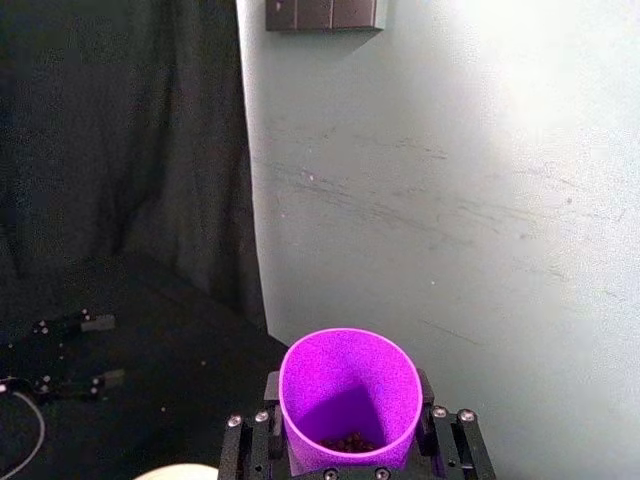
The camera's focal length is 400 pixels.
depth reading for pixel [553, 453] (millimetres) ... 696
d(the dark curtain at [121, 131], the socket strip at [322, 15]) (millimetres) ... 461
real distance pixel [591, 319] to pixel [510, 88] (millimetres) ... 371
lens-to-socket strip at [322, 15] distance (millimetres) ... 715
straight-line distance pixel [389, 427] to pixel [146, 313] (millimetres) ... 614
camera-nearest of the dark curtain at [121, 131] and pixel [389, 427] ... pixel [389, 427]
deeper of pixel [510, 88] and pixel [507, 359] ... pixel [507, 359]
